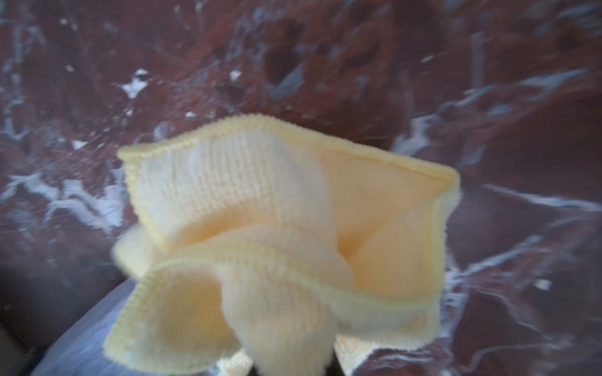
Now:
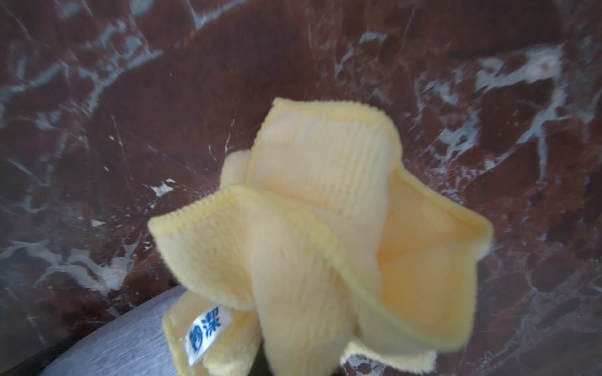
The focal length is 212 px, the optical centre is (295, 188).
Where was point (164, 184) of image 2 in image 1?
[135, 79]
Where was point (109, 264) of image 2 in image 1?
[103, 195]
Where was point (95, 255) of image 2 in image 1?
[87, 185]
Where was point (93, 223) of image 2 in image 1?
[75, 144]
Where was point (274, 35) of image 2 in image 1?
out of view
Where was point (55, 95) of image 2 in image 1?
out of view
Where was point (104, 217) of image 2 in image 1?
[84, 135]
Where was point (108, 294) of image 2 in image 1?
[111, 231]
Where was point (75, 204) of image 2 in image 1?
[52, 122]
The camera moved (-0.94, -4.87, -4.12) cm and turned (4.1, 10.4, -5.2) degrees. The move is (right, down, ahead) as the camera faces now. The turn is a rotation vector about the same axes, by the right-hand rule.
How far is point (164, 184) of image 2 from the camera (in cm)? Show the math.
Same point in image 1: (135, 79)
Lens distortion: small, but non-square pixels can throw off triangulation
Depth by eye ≈ 13.4 cm
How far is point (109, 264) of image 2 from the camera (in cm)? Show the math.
Same point in image 1: (103, 195)
Lens distortion: small
Corrected for the turn = (103, 195) rotated by (-4.1, -10.4, 5.2) degrees = (17, 190)
Disparity in x = 17 - 109 = -92 px
Pixels from centre = 17 - 295 = -278 px
Depth = (focal length × move right - pixels from centre × move ahead) / disparity = (212 × (-0.94) - (-278) × (-4.12)) / (-92) = (-199.28 - 1145.36) / (-92) = -1344.64 / (-92) = 14.6 cm
